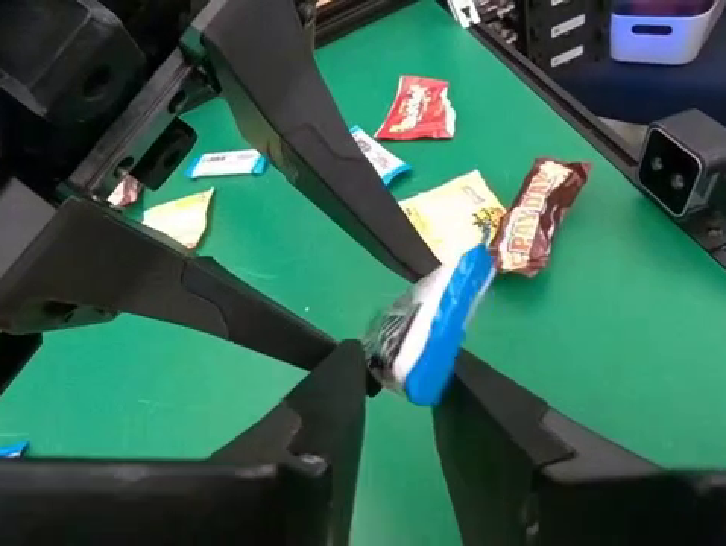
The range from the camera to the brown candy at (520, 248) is 29.7 cm.
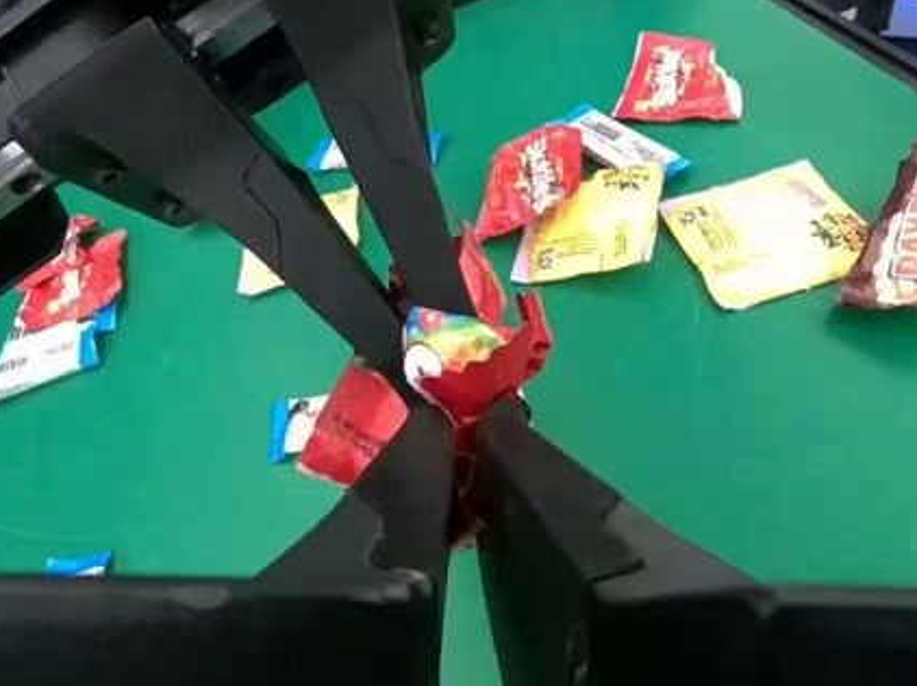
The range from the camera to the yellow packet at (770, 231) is 33.3 cm.
